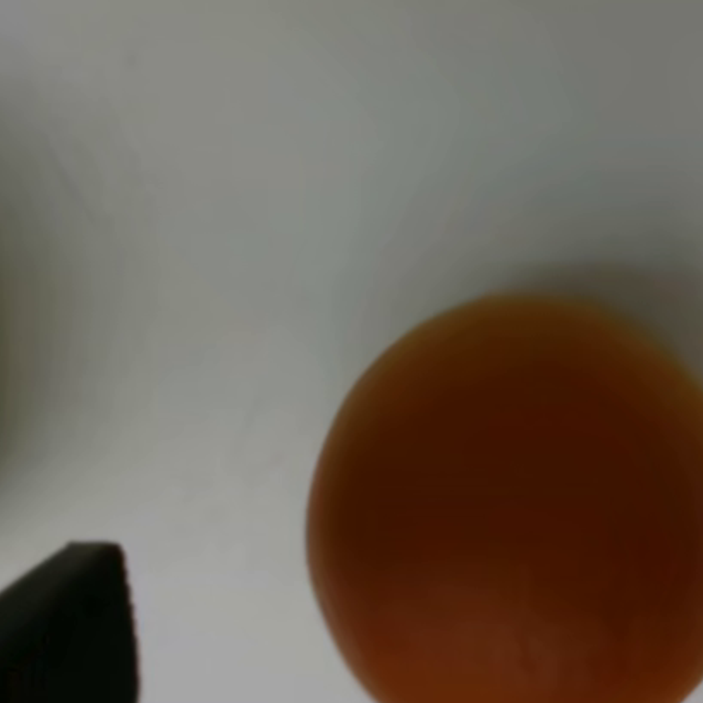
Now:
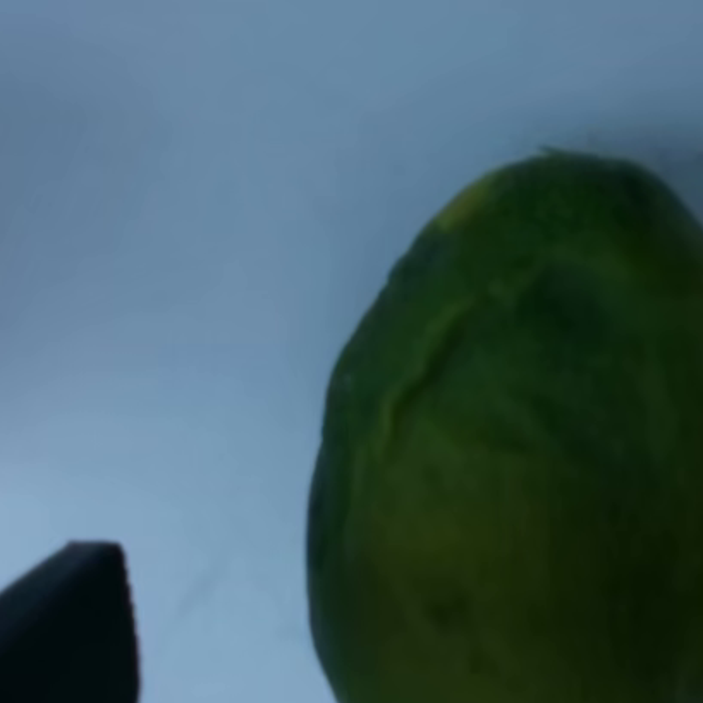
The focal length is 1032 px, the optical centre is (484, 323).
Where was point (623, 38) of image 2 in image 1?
out of view
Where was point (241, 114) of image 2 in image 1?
out of view
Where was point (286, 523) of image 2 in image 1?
out of view
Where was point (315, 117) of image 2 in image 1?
out of view
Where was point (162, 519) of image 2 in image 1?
out of view
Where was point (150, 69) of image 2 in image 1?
out of view
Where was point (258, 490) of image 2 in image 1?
out of view
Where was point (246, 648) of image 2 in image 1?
out of view
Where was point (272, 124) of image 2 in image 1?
out of view
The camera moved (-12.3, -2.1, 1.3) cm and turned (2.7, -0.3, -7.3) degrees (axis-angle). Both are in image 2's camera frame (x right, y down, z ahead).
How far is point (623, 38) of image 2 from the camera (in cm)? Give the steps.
In image 1: out of view, so can't triangulate
Depth by eye ≈ 17.0 cm
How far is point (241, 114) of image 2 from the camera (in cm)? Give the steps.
In image 1: out of view, so can't triangulate
Depth by eye ≈ 17.6 cm
